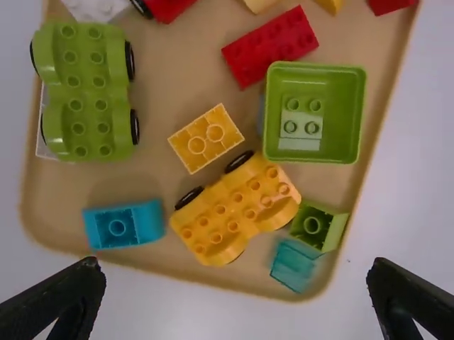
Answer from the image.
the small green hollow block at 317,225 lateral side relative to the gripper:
Right.
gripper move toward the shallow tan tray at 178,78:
0.044 m to the left / 0.043 m up / 0.161 m forward.
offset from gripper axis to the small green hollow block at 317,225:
0.069 m to the right / 0.067 m down.
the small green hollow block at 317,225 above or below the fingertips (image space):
Above.
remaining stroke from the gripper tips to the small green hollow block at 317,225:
0.115 m.
